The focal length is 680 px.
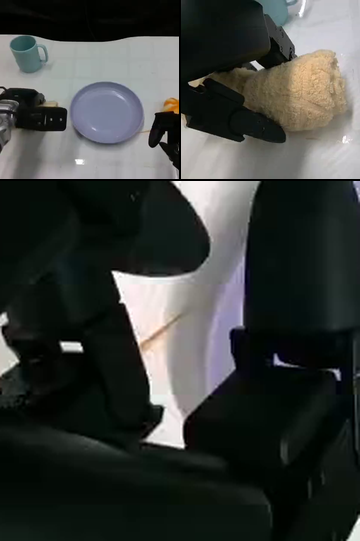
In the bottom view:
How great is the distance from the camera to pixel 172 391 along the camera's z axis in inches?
11.78

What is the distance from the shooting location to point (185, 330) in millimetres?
289

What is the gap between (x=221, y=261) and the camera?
279 mm

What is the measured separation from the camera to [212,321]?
0.28 metres
